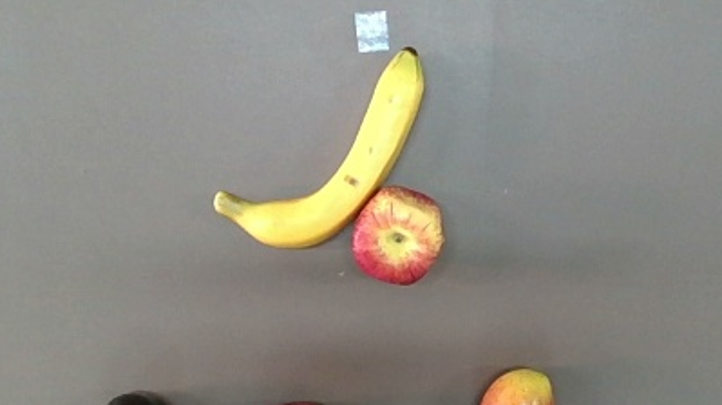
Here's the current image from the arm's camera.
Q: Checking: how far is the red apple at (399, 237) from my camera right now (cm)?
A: Its depth is about 50 cm.
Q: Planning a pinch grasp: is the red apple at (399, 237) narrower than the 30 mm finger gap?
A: No.
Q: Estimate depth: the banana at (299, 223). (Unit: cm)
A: Roughly 53 cm.
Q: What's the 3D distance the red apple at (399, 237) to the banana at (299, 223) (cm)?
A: They're about 8 cm apart.
